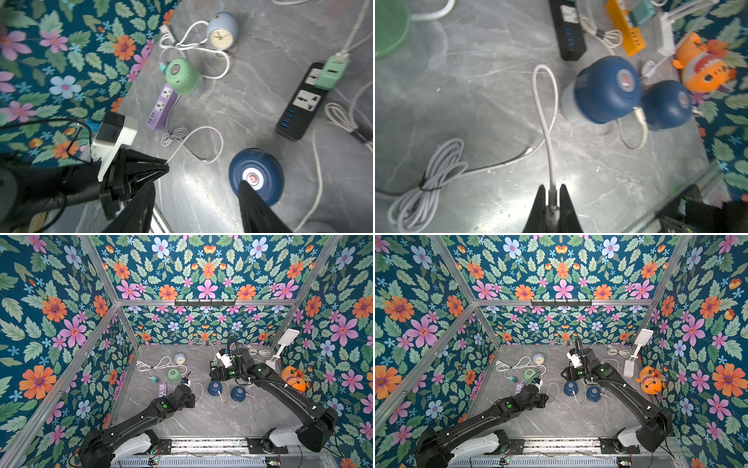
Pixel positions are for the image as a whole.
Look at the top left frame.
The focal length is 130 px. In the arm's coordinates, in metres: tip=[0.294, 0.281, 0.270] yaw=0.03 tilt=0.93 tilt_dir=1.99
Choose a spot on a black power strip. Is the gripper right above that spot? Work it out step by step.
Black power strip: pixel (303, 105)
Spot straight below the gripper: (233, 177)
Offset right in the picture ≈ 0.136 m
Offset up in the picture ≈ 0.125 m
Picture right, in the arm's axes = (cos(yaw), sin(yaw)) = (cos(0.03), sin(0.03)) = (1.000, 0.030)
Picture up, in the arm's axes = (-sin(yaw), cos(yaw)) = (-0.030, 1.000)
Move = offset right * picture right + offset up * picture up = 0.136 * (1.000, 0.030) + 0.125 * (-0.030, 1.000) = (0.132, 0.129) m
Target = tip + move = (0.294, 0.281) + (0.132, 0.129) = (0.426, 0.410) m
Length of the move = sqrt(0.132^2 + 0.129^2) = 0.185 m
Lined up (within 0.02 m)? 0.185 >= 0.02, so no
